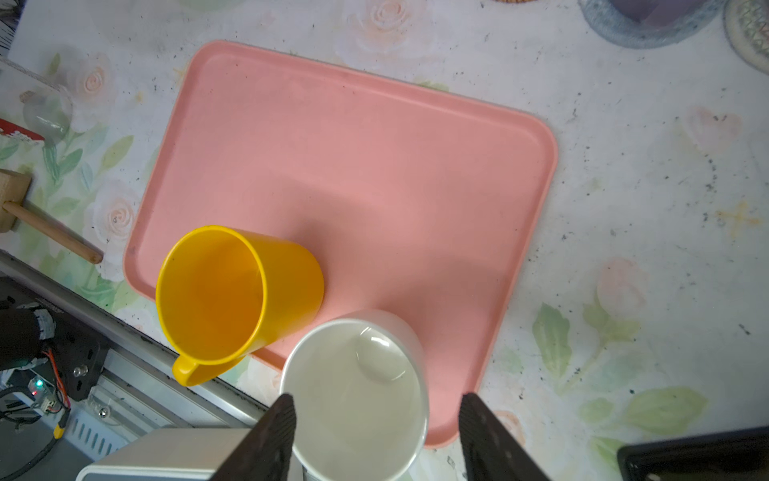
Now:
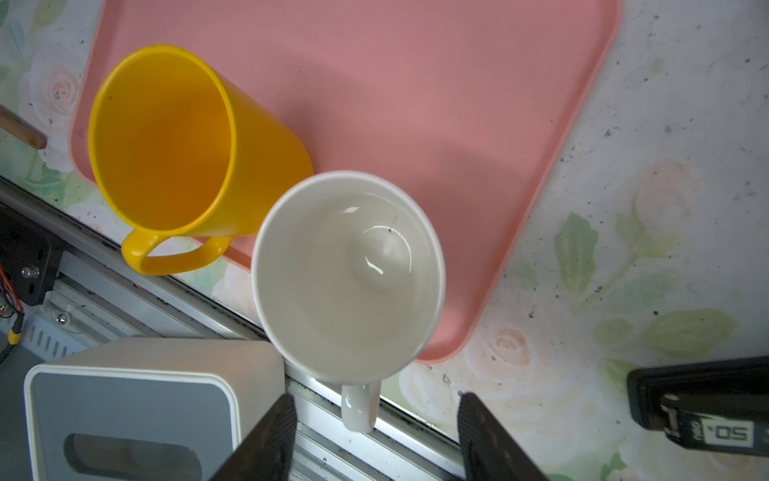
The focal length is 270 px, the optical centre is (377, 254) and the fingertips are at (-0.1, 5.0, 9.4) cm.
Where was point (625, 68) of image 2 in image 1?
[570, 186]
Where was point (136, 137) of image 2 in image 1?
[188, 280]
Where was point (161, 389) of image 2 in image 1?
out of view
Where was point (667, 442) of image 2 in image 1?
out of view
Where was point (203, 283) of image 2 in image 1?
[229, 376]
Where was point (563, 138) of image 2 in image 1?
[527, 242]
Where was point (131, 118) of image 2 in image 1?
[186, 268]
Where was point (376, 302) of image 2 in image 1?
[381, 394]
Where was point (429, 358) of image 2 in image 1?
[433, 442]
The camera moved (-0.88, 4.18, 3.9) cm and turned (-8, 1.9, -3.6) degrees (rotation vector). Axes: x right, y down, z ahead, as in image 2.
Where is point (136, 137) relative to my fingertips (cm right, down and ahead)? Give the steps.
In image 1: (188, 280)
Lens distortion: small, but non-square pixels can throw off triangulation
Depth: about 14.5 cm
Right of the camera: about -12.9 cm
Down from the camera: about -5.9 cm
From the fingertips = (right, down, depth) - fingertips = (-12.9, -5.9, 14.5) - (-0.1, 5.0, 9.4) = (-12.8, -10.9, 5.1) cm
Between the fingers? no
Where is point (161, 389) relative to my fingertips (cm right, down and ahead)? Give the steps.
In image 1: out of view, so can't triangulate
Depth: about 17.8 cm
Right of the camera: about -14.3 cm
Down from the camera: about 8.3 cm
From the fingertips = (right, down, depth) - fingertips = (-14.3, 8.3, 17.8) - (-0.1, 5.0, 9.4) = (-14.2, 3.3, 8.4) cm
Between the fingers? no
